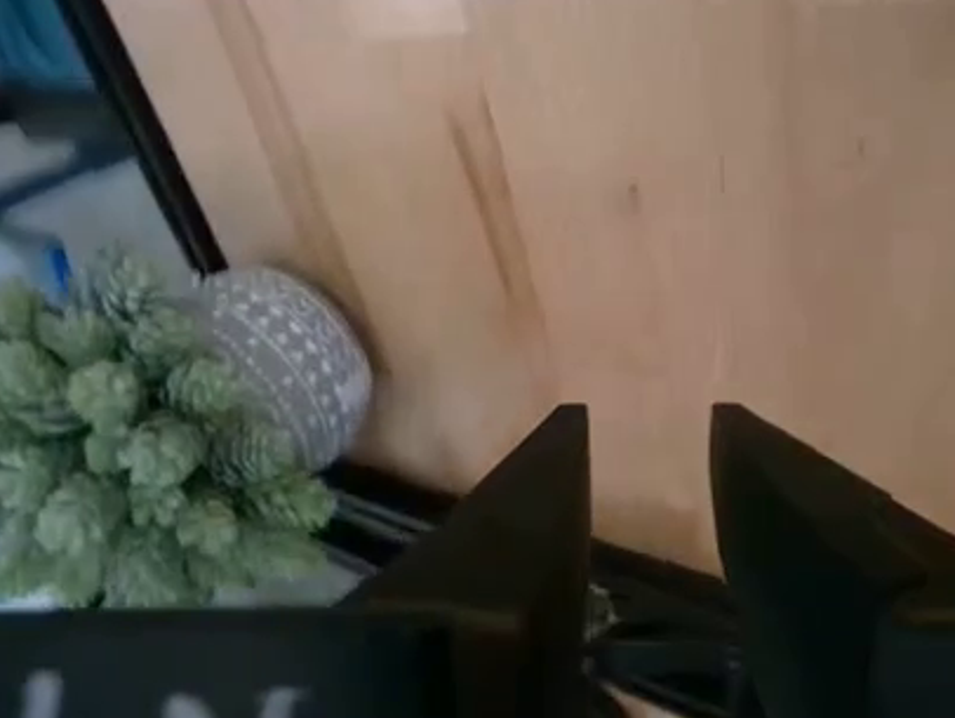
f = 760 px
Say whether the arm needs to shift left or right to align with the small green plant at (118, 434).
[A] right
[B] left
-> B
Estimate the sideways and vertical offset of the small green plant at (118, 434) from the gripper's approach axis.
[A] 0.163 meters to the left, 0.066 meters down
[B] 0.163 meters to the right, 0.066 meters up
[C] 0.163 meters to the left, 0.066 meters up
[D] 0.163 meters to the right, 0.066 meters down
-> A
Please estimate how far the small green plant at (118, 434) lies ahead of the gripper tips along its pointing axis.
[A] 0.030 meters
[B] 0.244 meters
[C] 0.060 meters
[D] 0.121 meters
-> D
